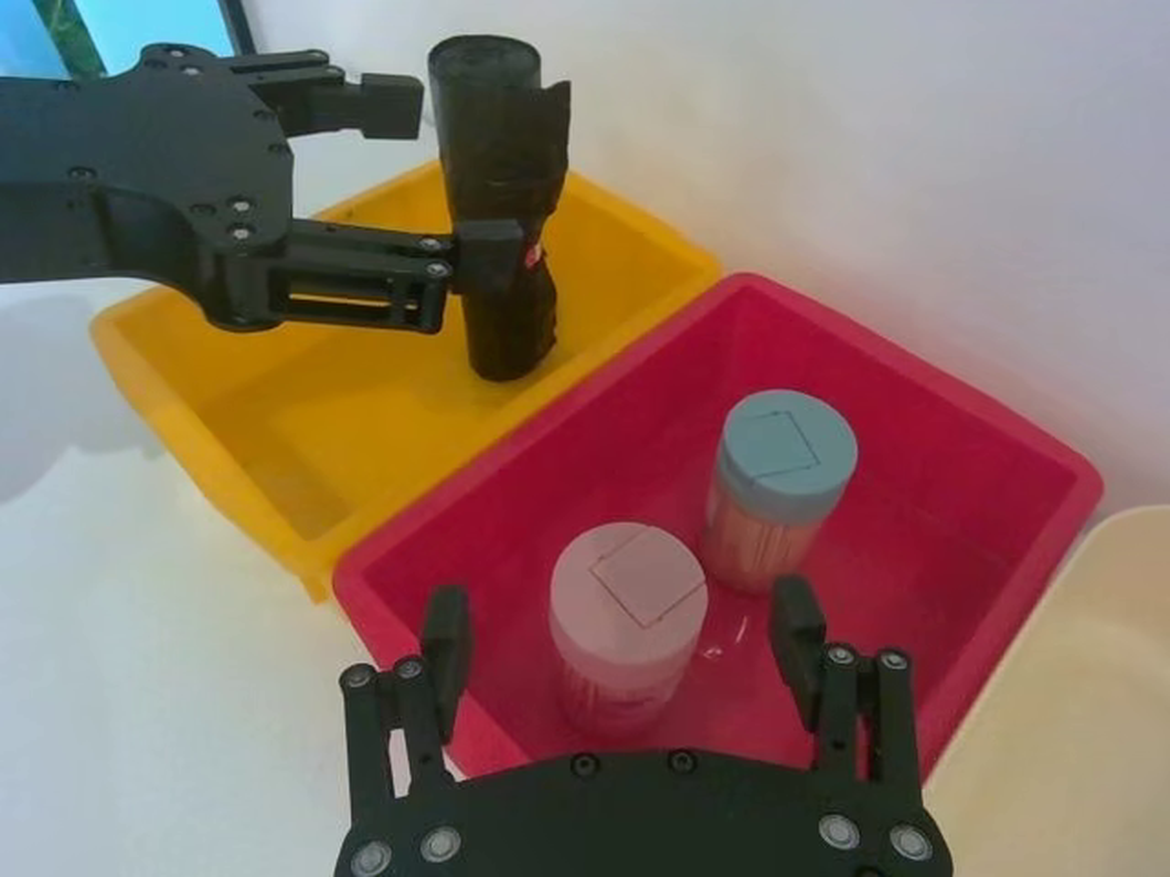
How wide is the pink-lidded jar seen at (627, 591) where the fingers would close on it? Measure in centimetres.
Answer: About 4.7 centimetres.
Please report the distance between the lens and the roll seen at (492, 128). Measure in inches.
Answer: About 10.7 inches.
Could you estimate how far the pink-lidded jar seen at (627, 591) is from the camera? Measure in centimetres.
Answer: About 22.8 centimetres.
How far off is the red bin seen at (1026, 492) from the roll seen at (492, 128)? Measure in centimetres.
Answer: About 26.4 centimetres.
